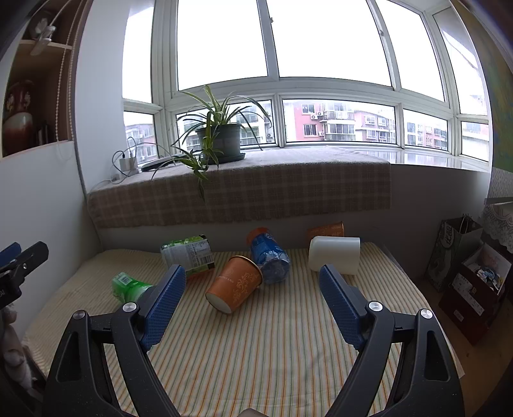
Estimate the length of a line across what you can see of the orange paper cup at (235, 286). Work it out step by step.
Actual size ≈ 5.8 cm
Edge pixels: (220, 272), (247, 297)
Size in the image = sqrt((247 - 220)^2 + (297 - 272)^2) = 37 px
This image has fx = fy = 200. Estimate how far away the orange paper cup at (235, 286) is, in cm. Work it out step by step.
Distance = focal length * actual size / size in the image = 200 * 5.8 / 37 = 31.4 cm
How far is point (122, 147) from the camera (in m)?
0.687
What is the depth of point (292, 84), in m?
0.978
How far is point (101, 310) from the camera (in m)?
0.274
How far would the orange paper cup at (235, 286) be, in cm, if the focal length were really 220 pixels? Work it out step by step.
Distance = focal length * actual size / size in the image = 220 * 5.8 / 37 = 34.5 cm
